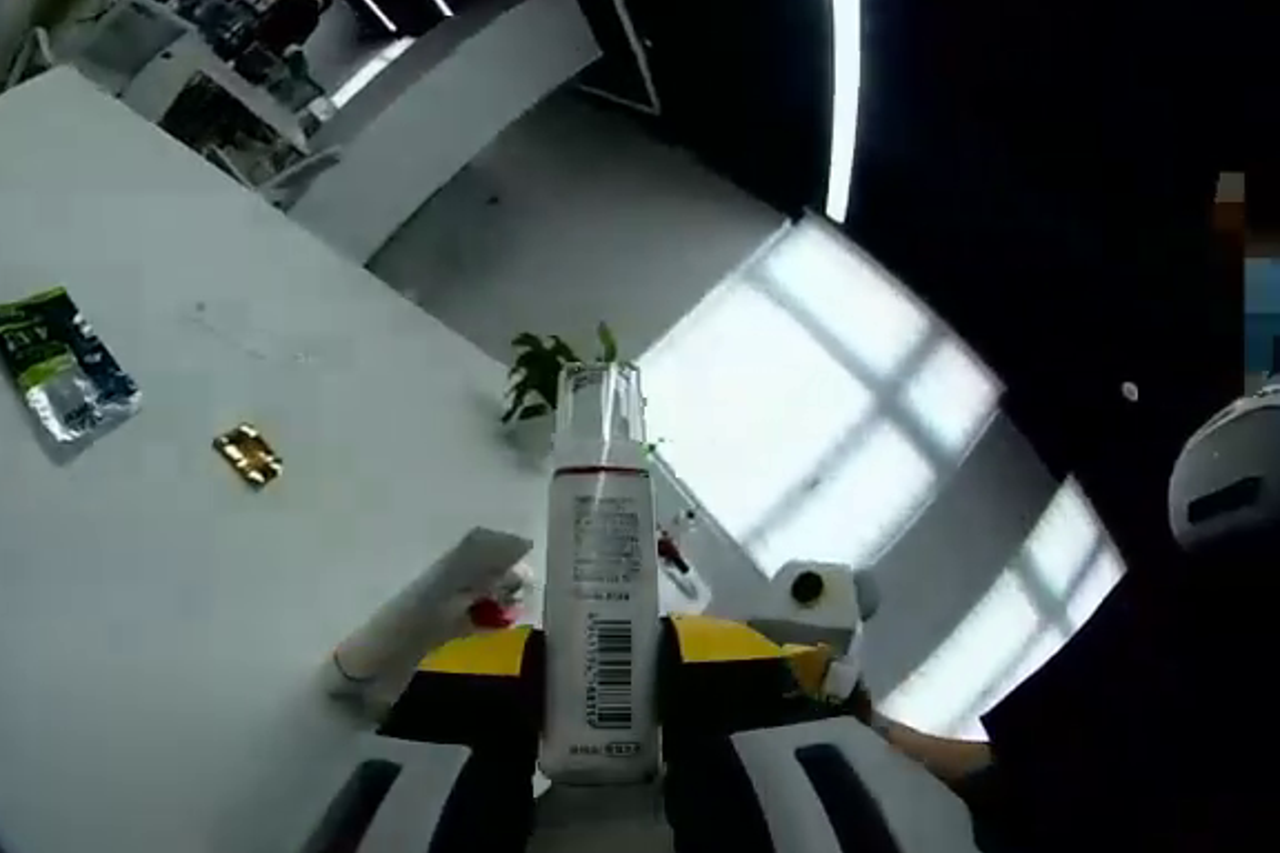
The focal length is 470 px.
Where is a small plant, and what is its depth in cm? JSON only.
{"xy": [534, 369], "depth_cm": 114.7}
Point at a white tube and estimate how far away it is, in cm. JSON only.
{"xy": [427, 607], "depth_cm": 23.5}
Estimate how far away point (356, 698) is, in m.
0.26
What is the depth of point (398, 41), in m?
4.50
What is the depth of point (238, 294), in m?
0.51
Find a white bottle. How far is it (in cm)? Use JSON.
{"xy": [598, 596], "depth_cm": 10.1}
